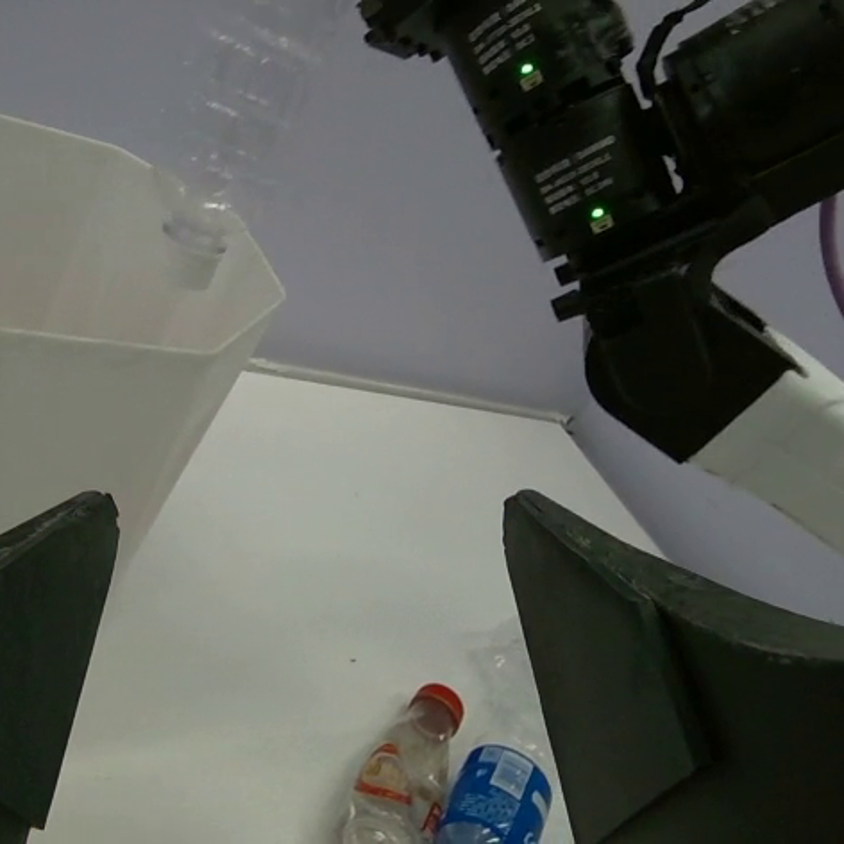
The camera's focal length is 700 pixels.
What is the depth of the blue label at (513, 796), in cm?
45.7
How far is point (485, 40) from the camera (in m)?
0.246
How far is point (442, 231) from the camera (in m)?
0.824
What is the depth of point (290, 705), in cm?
51.0
